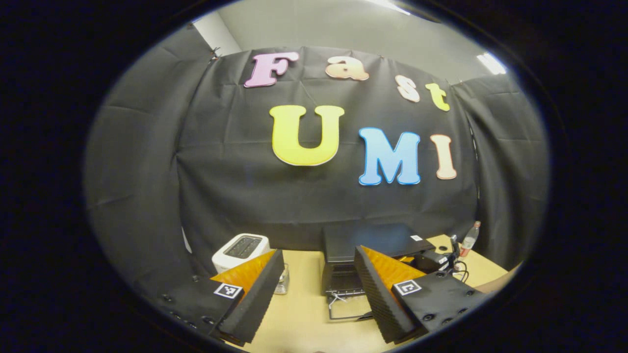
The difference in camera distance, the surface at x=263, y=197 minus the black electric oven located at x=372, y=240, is 21.0 centimeters.
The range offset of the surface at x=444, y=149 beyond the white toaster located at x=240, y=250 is 30.1 centimeters.
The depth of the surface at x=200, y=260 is 61.7 centimeters.
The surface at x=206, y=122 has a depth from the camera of 60.2 centimeters.
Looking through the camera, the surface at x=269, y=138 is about 65.6 centimeters away.
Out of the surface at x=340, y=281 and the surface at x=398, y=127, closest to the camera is the surface at x=340, y=281.
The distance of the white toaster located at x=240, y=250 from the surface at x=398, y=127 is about 92.4 centimeters.
